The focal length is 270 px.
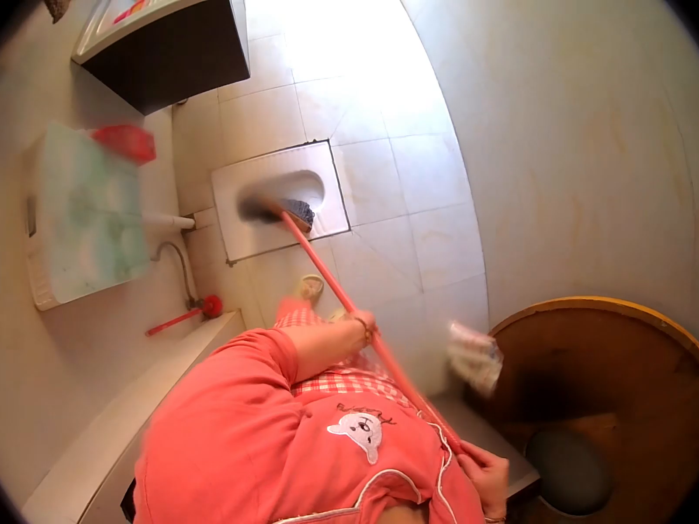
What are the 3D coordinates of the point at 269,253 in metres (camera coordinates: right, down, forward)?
(-0.402, -0.045, 1.310)

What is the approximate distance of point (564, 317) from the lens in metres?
0.740

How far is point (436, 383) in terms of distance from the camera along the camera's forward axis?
1468mm

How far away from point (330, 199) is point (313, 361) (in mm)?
991

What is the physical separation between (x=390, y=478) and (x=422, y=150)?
4.664 ft

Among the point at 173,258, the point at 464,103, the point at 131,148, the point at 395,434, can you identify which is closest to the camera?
the point at 395,434

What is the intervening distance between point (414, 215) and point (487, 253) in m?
0.476

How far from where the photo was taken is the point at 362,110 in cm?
123.1

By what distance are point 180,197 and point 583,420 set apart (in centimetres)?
210.6

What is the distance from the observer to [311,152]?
1.221 m

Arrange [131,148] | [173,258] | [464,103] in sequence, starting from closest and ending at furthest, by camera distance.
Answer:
[131,148]
[173,258]
[464,103]

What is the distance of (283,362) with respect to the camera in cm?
31.9

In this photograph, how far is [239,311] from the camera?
4.083 feet

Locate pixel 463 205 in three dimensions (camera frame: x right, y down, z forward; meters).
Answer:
(0.629, -0.312, 1.374)

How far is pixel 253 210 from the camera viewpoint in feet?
4.095

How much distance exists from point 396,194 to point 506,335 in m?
0.861

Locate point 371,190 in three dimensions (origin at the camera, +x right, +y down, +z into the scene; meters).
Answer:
(0.108, -0.344, 1.275)

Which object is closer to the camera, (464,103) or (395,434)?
(395,434)

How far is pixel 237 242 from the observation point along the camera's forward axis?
4.131ft

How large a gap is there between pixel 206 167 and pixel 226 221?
0.308 metres

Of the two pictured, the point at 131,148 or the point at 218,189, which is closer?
the point at 131,148

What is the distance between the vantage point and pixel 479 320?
1450 millimetres

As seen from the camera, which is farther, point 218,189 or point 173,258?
point 218,189
